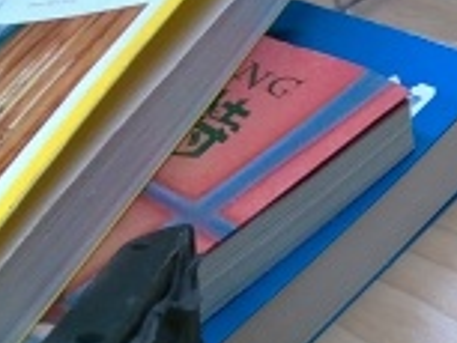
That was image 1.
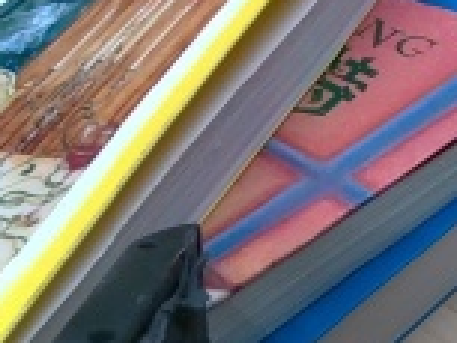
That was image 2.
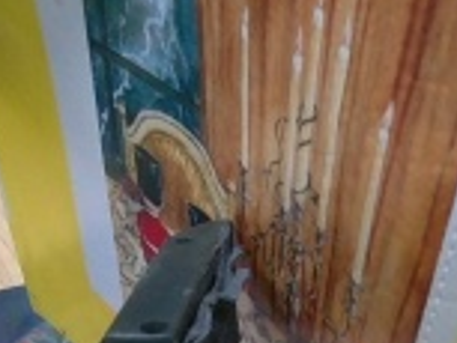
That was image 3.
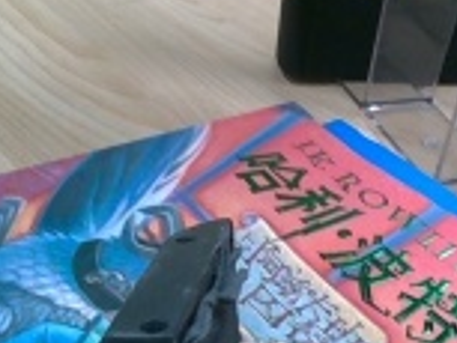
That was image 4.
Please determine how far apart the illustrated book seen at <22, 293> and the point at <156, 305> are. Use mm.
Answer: 127
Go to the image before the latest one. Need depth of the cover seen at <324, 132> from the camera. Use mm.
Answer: 95
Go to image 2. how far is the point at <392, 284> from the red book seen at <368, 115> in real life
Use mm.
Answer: 38
